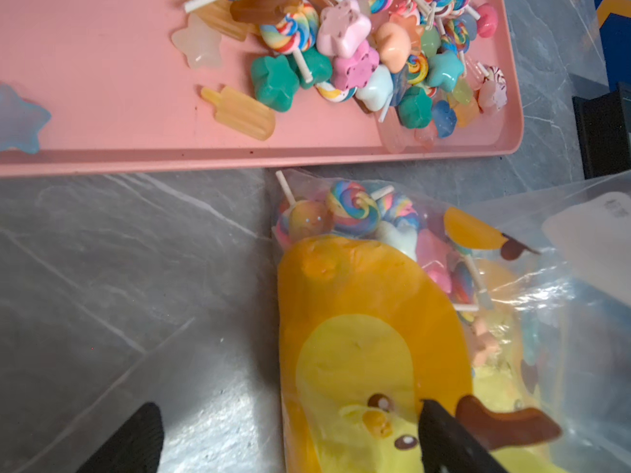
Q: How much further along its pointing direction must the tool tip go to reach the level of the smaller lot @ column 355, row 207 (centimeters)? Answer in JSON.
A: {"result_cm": 6.4}
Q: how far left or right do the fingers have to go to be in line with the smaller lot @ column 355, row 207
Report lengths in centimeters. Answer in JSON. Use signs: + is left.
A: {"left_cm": -2.6}
